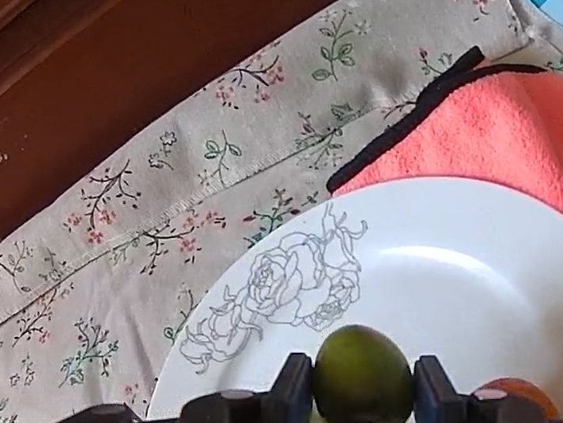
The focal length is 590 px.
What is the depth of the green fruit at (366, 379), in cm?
13.7
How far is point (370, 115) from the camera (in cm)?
32.9
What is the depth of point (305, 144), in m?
0.330
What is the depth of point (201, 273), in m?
0.300
